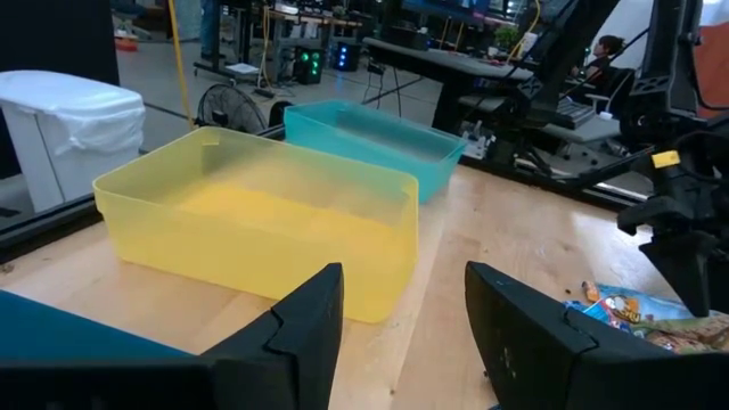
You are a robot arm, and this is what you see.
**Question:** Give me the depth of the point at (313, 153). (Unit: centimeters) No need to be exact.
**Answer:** 44 cm

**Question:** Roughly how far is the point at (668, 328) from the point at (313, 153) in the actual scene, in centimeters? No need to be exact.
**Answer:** 40 cm

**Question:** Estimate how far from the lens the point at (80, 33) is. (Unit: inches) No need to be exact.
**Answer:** 72 in

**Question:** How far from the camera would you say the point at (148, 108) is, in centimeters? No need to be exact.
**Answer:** 307 cm

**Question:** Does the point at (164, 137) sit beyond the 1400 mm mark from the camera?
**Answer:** yes

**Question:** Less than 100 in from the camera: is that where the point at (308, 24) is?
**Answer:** no

